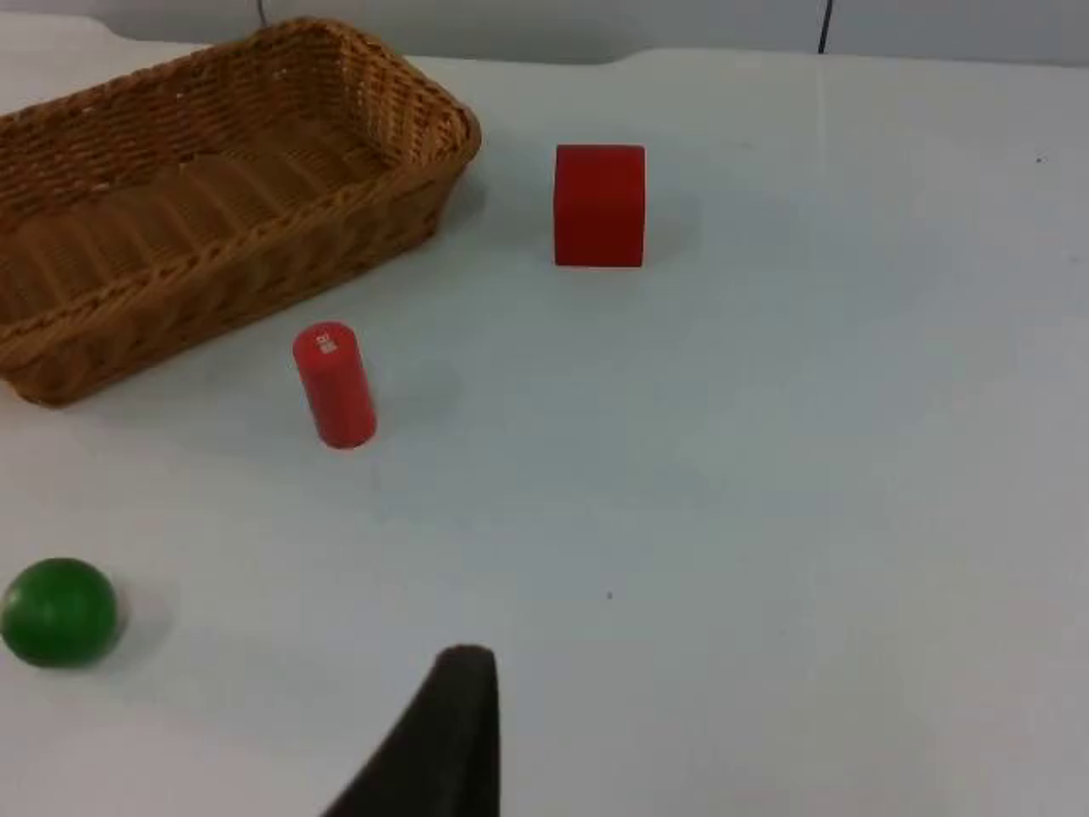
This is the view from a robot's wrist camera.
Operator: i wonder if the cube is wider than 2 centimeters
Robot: Yes
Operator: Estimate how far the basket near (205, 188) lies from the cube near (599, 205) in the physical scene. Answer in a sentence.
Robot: The segment joining the cube and the basket has a length of 25 centimeters.
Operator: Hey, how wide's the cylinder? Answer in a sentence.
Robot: A gripper closing on the cylinder needs an opening of about 3 centimeters.
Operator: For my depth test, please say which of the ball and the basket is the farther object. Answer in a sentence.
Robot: Between the ball and the basket, the more distant from the lens is the basket.
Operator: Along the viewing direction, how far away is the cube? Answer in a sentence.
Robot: The estimated depth of the cube from the camera is 55 centimeters.
